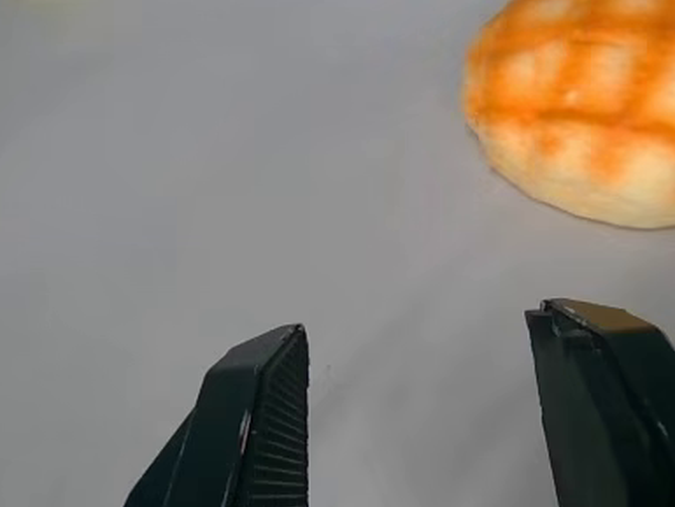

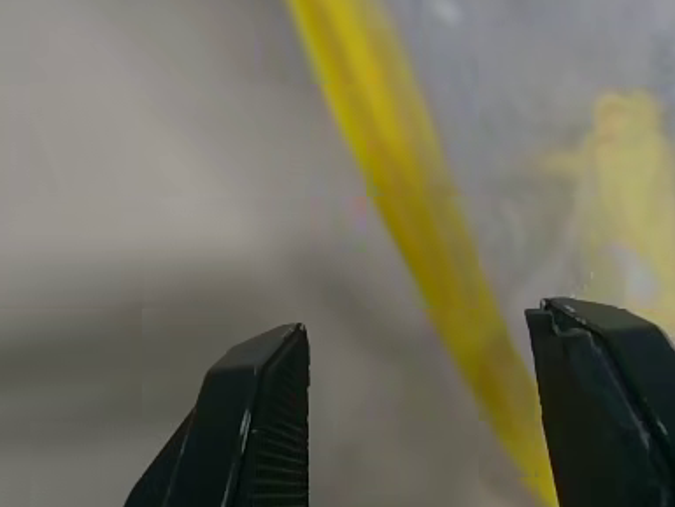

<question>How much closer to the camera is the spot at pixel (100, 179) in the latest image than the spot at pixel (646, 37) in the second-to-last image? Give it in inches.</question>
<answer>2.1 in</answer>
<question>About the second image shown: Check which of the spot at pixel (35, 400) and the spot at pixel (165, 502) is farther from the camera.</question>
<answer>the spot at pixel (35, 400)</answer>
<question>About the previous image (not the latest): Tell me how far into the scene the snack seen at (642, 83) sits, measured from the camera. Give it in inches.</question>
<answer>6.7 in</answer>
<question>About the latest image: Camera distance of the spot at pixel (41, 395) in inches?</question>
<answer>3.8 in</answer>
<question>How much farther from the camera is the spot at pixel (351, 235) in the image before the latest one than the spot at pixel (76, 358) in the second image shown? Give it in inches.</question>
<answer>3.8 in</answer>
